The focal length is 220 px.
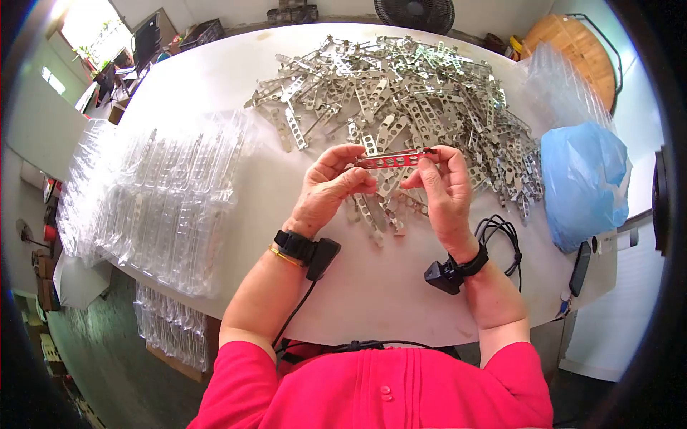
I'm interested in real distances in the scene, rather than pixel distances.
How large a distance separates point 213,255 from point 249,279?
9.5 cm

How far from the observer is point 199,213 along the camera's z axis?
34.2 centimetres

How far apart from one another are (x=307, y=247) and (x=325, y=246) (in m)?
0.028

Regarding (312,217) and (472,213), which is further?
(472,213)

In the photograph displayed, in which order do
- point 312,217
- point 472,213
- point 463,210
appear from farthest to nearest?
point 472,213
point 312,217
point 463,210

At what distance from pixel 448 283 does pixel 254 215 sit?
37.3cm

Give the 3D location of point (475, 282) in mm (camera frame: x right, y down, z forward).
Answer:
(216, 125, 270)

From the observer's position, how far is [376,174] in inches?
15.28

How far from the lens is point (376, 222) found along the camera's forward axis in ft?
1.258

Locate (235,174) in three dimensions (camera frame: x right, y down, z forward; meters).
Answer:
(-0.184, -0.049, 0.375)

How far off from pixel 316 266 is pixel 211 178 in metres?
0.239

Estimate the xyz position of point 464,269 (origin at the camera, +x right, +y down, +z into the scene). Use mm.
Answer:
(184, 98, 264)

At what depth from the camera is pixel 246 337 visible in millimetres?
267

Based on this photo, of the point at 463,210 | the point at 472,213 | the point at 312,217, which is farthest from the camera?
the point at 472,213

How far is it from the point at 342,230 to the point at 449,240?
0.185 meters

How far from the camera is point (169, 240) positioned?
324mm

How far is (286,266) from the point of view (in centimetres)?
31.4

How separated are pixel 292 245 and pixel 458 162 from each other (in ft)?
0.858

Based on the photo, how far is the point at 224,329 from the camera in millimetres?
272

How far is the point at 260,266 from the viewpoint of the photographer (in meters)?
0.310

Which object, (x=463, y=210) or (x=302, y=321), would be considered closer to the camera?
(x=463, y=210)

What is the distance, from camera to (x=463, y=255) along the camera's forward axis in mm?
269

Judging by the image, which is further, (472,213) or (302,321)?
(472,213)
